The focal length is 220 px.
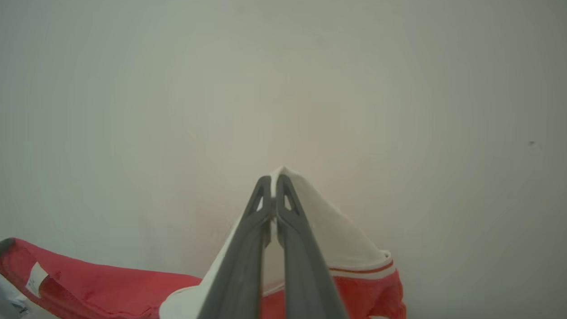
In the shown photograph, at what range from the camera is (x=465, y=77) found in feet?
0.86

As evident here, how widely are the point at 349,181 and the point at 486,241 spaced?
203mm

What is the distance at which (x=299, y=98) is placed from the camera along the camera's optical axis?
0.32 meters

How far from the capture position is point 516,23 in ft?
0.94

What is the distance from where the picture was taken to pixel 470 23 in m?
0.30

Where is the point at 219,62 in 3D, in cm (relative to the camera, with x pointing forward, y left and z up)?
(39.1, 11.0, 16.6)

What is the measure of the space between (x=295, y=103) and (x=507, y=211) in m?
0.32

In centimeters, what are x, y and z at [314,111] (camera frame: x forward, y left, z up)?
(31.2, -4.3, 6.6)

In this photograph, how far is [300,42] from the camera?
320mm

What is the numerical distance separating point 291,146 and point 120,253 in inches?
20.12

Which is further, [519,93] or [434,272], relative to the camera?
[434,272]

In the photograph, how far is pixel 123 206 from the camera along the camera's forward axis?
1.582 ft

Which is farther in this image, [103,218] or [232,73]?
[103,218]

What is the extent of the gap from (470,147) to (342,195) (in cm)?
17.0

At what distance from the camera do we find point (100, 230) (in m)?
0.53

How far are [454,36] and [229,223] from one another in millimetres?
438

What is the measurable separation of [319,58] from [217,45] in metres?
0.19

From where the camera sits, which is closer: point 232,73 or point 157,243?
point 232,73

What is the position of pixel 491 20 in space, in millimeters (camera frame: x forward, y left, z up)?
(294, -277, 186)

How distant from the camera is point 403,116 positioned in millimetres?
283

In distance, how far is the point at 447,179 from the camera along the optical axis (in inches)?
11.28

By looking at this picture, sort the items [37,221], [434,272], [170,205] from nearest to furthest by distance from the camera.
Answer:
1. [434,272]
2. [170,205]
3. [37,221]

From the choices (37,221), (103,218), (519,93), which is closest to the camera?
(519,93)
